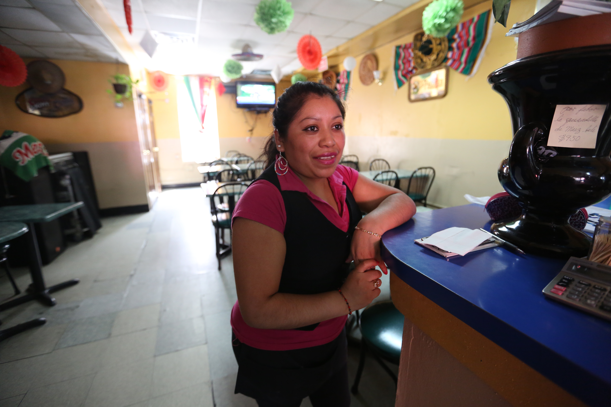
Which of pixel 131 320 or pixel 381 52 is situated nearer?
pixel 131 320

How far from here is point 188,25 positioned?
14.2ft

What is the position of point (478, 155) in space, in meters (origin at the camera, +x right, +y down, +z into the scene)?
(2.37, -0.66, 3.75)

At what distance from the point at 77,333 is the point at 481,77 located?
510cm

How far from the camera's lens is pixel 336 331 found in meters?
0.97

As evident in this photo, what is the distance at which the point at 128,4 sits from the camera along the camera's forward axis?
2344 millimetres

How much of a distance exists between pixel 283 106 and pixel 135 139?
546 centimetres

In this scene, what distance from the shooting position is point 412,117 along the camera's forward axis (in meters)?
4.70

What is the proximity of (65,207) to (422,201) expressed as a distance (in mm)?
4780

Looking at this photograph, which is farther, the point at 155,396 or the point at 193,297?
the point at 193,297

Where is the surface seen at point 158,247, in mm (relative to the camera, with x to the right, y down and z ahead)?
(-2060, 617, 3832)

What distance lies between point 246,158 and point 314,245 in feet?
22.9

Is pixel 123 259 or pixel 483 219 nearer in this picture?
pixel 483 219

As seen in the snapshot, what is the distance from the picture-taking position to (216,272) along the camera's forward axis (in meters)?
3.11

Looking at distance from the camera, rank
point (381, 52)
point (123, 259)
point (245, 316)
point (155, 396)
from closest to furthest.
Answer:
point (245, 316)
point (155, 396)
point (123, 259)
point (381, 52)

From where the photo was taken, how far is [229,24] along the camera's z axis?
4301mm

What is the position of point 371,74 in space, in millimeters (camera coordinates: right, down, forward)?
(1329, -2597, 5508)

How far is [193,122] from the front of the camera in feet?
26.1

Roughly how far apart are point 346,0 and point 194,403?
454 centimetres

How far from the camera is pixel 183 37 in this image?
4820 millimetres

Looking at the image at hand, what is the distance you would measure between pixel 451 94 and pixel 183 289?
171 inches

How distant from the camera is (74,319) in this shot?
7.61ft

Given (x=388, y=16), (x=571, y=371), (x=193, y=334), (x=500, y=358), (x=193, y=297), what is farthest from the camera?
(x=388, y=16)
